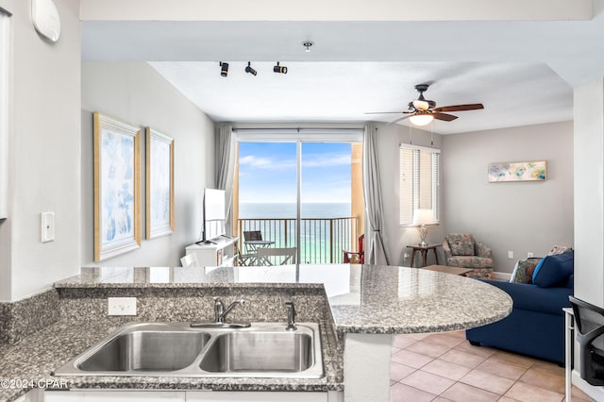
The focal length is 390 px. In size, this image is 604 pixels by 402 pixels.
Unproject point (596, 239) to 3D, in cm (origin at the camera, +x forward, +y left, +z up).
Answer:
(264, -201, -26)

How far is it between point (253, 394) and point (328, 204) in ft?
19.8

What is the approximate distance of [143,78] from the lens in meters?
3.45

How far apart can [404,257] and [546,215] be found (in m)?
2.43

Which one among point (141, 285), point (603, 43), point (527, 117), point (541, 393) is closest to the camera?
point (141, 285)

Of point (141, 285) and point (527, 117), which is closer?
point (141, 285)

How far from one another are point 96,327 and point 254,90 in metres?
3.48

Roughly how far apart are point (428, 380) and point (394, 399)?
1.43 feet

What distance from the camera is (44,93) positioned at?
1504 mm

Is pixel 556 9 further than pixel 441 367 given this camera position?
No

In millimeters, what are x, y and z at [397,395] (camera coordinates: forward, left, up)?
(2754, -681, -1386)

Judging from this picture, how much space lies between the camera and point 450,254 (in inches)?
265

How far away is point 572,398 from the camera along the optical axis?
2707 millimetres

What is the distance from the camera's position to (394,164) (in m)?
6.70

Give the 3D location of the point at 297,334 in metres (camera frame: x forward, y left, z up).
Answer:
(1.50, 0.02, -0.52)

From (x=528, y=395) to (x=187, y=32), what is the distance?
10.6ft

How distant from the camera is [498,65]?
12.1ft

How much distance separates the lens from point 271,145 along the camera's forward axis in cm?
709

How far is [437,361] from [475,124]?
452cm

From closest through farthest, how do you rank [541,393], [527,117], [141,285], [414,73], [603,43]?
1. [141,285]
2. [603,43]
3. [541,393]
4. [414,73]
5. [527,117]

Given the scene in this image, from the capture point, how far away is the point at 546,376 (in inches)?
121

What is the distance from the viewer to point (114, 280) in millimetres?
1636

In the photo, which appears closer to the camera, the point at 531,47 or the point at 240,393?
the point at 240,393
